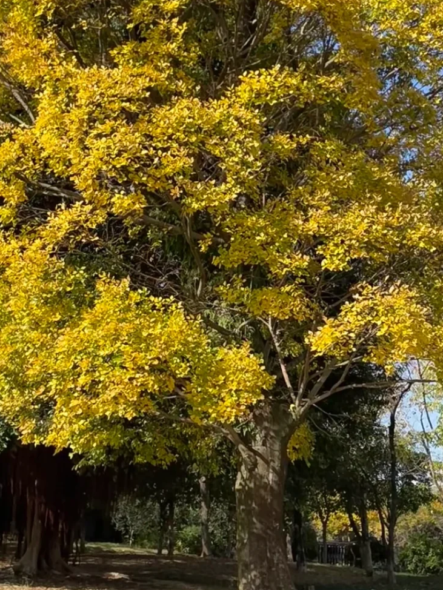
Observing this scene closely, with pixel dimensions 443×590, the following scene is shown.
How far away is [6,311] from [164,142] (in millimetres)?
2642

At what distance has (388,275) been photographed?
919 cm

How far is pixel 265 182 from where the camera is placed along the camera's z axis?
30.1ft

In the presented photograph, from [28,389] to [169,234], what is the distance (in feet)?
9.12

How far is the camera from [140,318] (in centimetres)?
809

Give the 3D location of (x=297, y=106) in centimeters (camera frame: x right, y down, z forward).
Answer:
(85, -211, 936)

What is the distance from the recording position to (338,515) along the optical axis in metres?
39.4

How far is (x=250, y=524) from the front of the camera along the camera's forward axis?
10.4 m

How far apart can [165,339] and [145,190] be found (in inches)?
82.8

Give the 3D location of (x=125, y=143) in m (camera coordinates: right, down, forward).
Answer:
(-0.95, -1.50, 8.17)

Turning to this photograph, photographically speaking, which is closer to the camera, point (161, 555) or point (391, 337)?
point (391, 337)

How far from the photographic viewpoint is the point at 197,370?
8076 mm

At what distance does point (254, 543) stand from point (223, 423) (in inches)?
83.1

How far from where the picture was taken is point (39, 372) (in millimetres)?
8411

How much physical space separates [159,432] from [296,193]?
3.79 m

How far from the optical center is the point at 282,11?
997cm

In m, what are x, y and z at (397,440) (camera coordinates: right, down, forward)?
(6.08, 5.03, 28.54)

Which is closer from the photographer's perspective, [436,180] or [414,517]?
[436,180]

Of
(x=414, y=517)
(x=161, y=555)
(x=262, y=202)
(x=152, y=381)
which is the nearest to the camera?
(x=152, y=381)

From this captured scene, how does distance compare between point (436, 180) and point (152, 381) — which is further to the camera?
point (436, 180)

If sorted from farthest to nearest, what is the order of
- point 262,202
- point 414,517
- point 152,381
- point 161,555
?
point 414,517, point 161,555, point 262,202, point 152,381

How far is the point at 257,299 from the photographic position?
870cm

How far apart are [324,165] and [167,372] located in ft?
9.68
